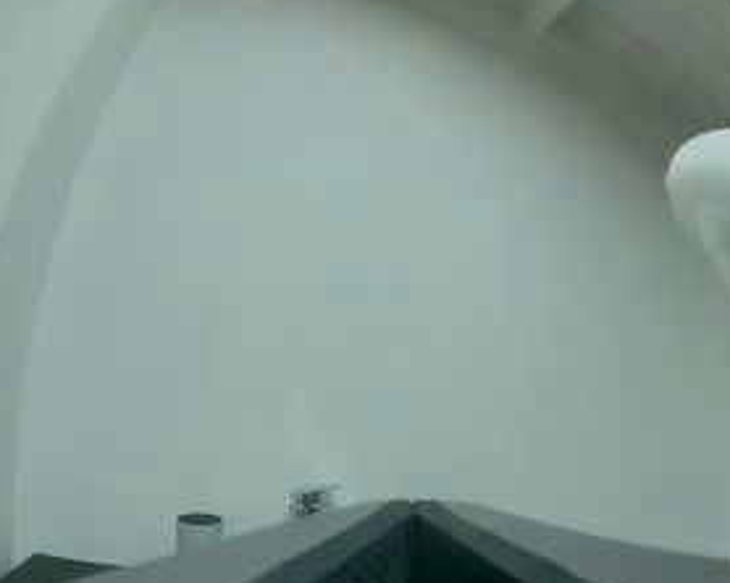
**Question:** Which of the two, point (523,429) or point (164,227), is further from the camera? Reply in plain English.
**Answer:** I think point (523,429).

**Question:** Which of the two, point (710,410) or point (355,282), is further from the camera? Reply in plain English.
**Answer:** I think point (710,410).

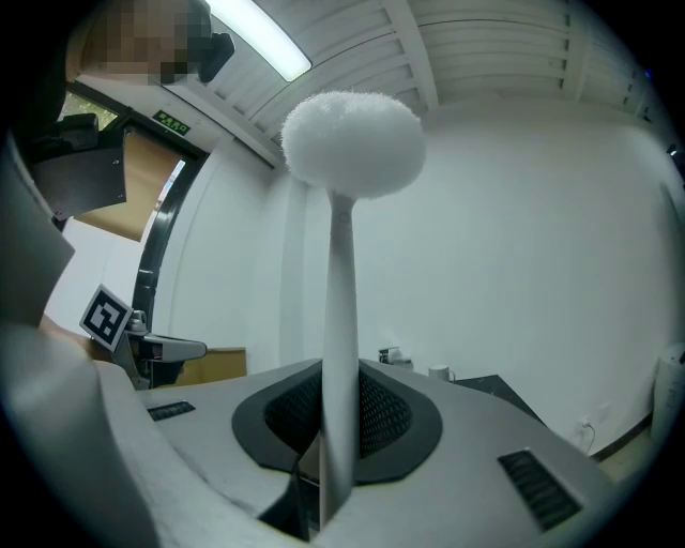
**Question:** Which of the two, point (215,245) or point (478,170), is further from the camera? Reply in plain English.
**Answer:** I think point (215,245).

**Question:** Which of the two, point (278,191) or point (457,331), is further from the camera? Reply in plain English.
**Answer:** I think point (278,191).

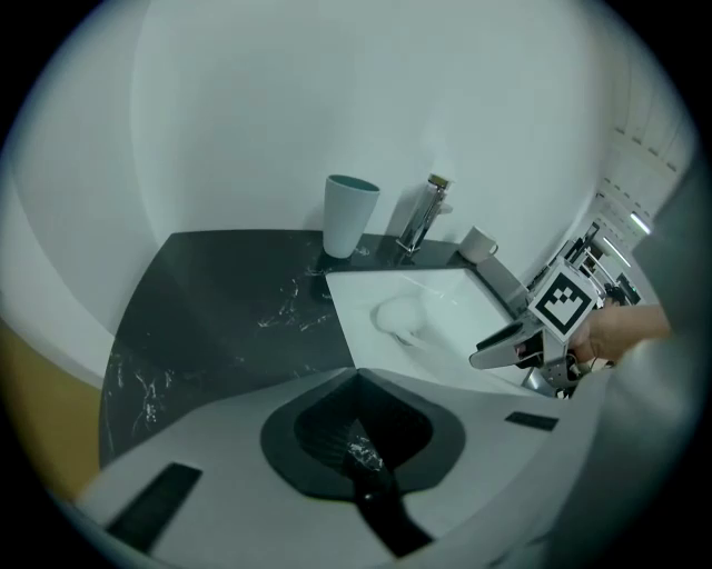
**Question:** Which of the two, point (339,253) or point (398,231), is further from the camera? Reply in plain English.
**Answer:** I think point (398,231).

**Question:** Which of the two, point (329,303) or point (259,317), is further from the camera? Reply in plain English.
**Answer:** I think point (329,303).

